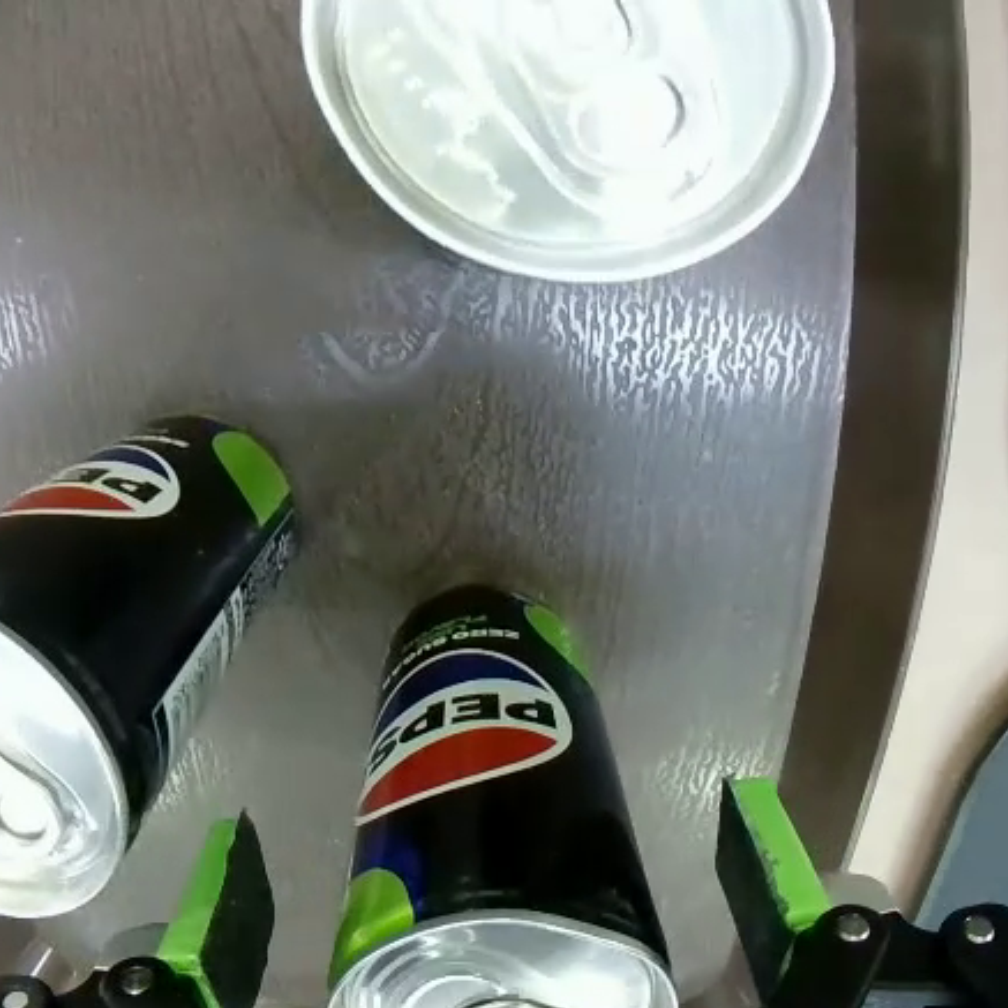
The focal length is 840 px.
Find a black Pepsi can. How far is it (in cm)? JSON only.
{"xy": [494, 856], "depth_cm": 10.9}
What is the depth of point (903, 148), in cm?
16.4
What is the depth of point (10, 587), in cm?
9.7
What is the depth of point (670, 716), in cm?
22.6
